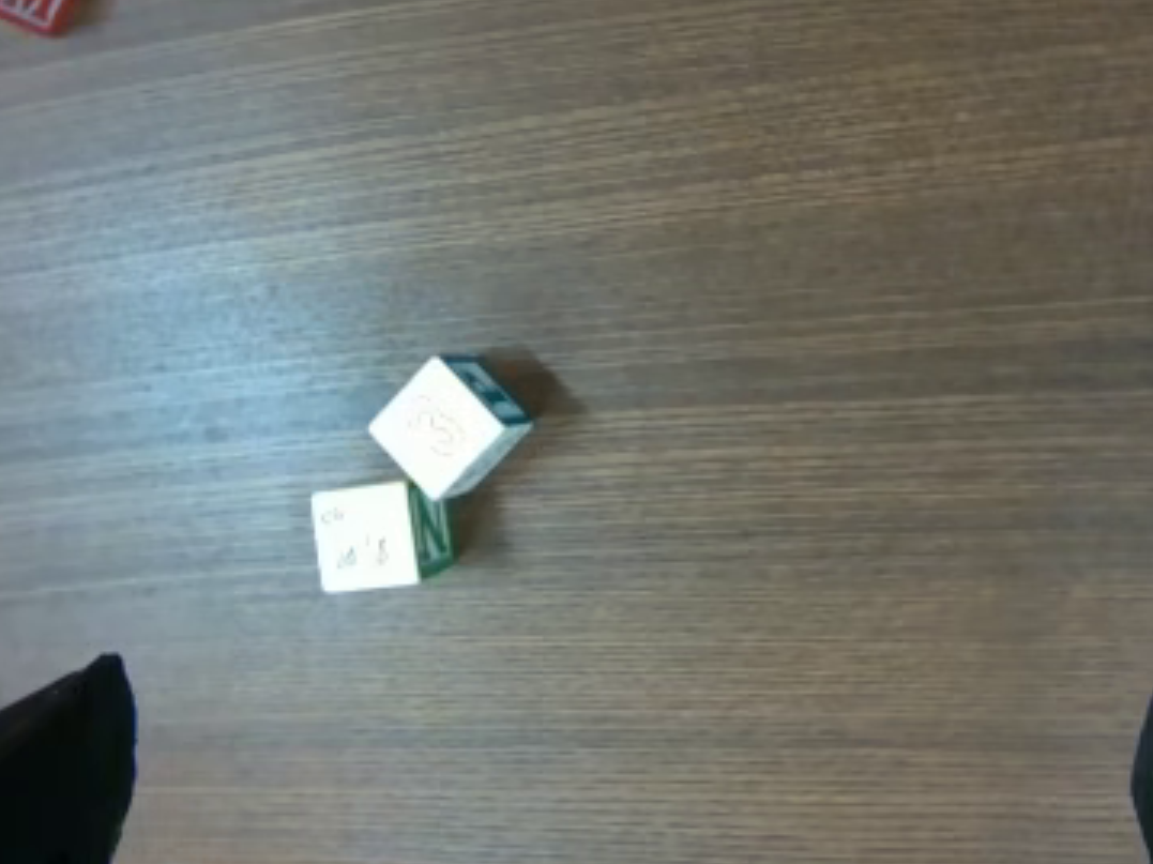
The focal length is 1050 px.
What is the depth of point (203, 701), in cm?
34.0
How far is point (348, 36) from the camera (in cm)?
33.5
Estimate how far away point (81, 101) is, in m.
0.354
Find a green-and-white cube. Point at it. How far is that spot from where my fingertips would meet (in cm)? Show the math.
Where the fingertips would meet: at (633, 727), depth ≈ 9.5 cm
Green-and-white cube: at (383, 534), depth ≈ 29.6 cm
Forward = object depth − fingertip depth = 29.6 − 9.5 = 20.1 cm
Right of the fingertips ≈ -7.1 cm
Down from the fingertips ≈ 1.9 cm
Straight-line distance = √(forward² + right² + down²) = √(20.1² + (-7.1)² + 1.9²) = 21.4 cm
